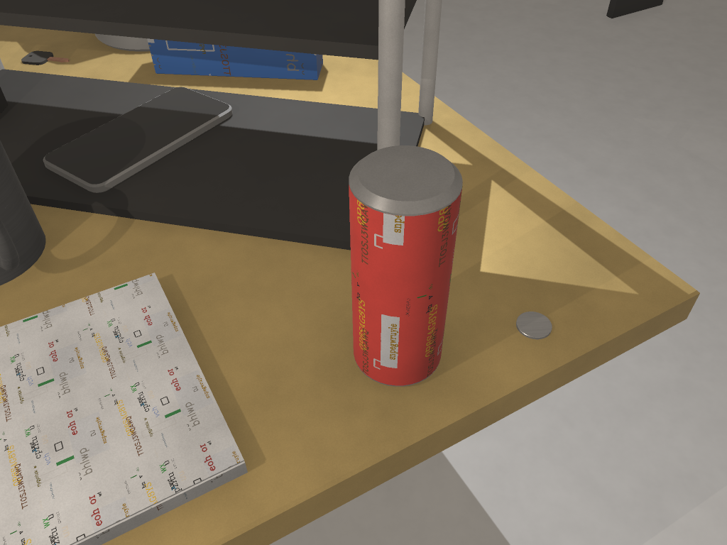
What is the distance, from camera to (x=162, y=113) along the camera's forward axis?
0.56 m

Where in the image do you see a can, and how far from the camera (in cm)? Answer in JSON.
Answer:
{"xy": [402, 260], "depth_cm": 28.9}

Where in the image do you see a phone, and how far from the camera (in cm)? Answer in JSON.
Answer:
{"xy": [136, 139], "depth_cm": 52.9}

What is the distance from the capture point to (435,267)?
0.30 meters

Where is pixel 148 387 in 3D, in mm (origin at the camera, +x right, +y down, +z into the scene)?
(-121, 65, 350)

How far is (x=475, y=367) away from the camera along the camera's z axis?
14.63 inches

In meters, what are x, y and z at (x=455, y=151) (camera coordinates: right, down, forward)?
(0.080, -0.106, 0.542)

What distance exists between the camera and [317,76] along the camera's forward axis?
63.7 centimetres

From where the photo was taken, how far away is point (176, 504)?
30.8 centimetres

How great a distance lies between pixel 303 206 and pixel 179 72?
27.7 centimetres

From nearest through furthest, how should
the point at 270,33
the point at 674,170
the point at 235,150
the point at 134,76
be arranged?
the point at 270,33, the point at 235,150, the point at 134,76, the point at 674,170

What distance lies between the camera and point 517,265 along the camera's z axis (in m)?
0.44

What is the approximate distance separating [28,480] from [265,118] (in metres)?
0.37

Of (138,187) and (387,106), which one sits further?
(138,187)

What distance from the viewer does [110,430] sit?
330mm

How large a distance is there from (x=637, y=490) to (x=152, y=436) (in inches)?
38.04

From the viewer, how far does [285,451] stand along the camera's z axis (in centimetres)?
33.2

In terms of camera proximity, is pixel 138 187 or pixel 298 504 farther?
pixel 138 187

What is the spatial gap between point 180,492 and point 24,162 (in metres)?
0.35
